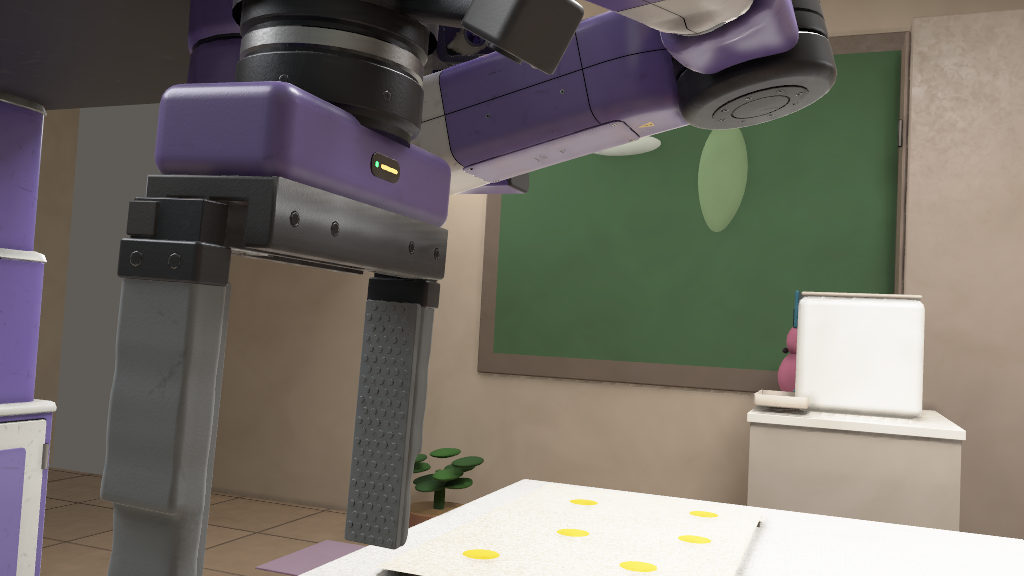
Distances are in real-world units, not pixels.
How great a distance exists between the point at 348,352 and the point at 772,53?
4.482 meters

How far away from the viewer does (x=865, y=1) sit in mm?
3930

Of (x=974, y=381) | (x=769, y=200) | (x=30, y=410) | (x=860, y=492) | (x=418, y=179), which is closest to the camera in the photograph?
(x=418, y=179)

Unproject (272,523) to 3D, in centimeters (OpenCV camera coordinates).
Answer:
(-125.5, 123.5, 439.5)

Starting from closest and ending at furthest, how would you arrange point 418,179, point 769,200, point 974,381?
point 418,179
point 974,381
point 769,200

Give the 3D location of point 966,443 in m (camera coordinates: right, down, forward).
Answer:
(1.829, 0.626, 3.374)

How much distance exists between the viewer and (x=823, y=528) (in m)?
2.035

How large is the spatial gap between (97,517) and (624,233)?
10.110 feet

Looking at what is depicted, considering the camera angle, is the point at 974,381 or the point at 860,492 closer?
the point at 860,492

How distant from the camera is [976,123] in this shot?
11.267 feet

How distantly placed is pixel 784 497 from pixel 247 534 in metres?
2.648

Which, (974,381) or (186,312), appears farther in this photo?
(974,381)

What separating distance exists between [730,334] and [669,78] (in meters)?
3.625

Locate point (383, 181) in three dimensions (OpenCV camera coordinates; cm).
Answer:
(-4.3, -3.6, 28.1)

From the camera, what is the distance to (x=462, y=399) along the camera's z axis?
4.543 meters

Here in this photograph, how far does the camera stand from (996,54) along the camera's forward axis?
3.424 meters

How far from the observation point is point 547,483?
8.010 feet

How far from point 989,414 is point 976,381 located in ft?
0.450

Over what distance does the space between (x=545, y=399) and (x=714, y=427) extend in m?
0.870

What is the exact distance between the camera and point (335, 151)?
9.97 inches

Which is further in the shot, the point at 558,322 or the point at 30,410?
the point at 558,322

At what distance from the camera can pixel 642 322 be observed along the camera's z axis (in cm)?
419.4

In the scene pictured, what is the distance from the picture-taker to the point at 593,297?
429.3 cm
